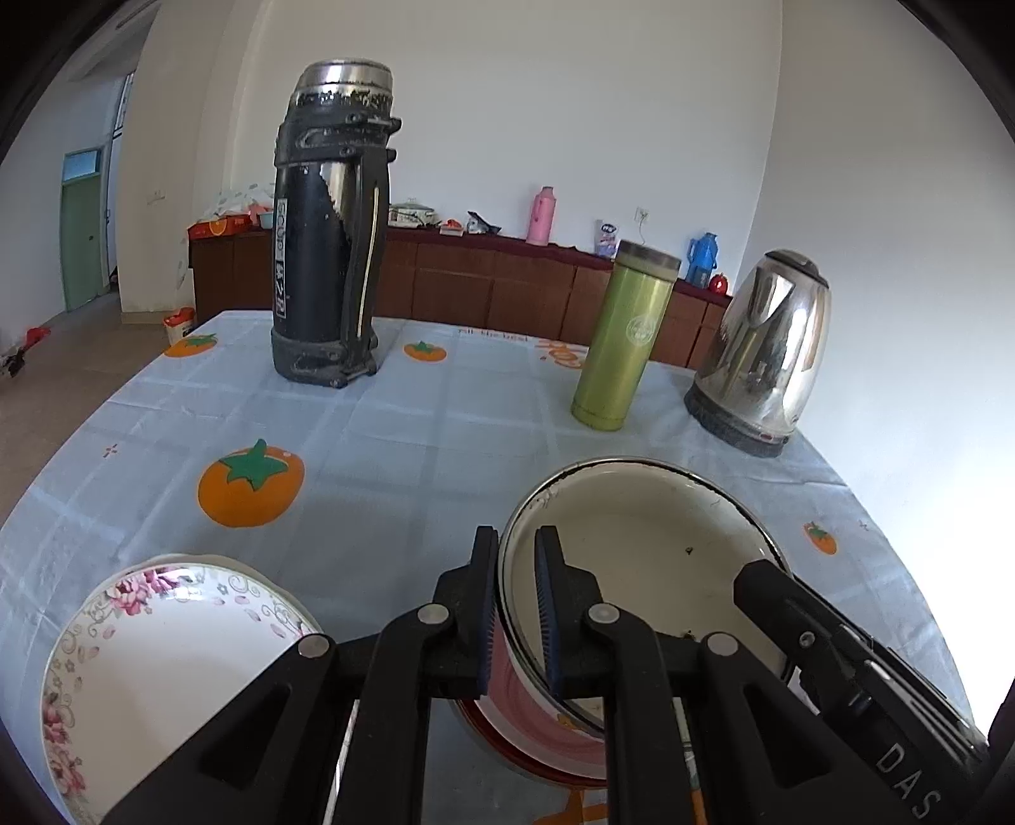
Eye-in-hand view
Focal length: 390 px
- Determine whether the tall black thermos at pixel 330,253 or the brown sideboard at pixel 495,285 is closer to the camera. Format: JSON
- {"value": "tall black thermos"}
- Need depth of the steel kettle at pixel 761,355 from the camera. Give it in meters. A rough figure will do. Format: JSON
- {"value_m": 0.39}
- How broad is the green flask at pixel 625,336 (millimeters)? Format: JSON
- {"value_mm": 57}
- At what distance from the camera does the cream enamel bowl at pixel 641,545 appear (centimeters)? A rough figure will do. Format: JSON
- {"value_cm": 15}
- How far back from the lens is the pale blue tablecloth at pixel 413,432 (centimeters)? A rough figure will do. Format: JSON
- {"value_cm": 33}
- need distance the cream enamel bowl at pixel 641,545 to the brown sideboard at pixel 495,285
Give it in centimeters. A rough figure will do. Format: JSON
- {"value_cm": 199}
